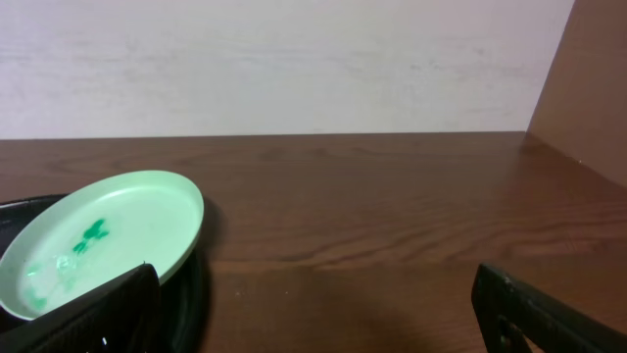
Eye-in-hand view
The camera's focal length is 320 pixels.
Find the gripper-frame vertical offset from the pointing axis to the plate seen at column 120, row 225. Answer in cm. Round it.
The TCP, moving up or down in the end effector's frame to center on the plate seen at column 120, row 225, needs to go 11 centimeters down.
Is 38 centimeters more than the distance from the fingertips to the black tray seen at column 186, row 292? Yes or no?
yes
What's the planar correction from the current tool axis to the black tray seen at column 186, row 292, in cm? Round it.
To center the black tray seen at column 186, row 292 on the tool axis, the gripper moves 11 centimeters to the left and 14 centimeters down.
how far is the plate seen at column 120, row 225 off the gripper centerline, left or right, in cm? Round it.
20 centimeters to the left to line up with the plate seen at column 120, row 225.
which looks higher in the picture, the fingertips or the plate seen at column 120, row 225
The plate seen at column 120, row 225 is higher in the picture.
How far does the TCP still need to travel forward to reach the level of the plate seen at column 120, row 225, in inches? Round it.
Roughly 8 inches ahead of the tips.
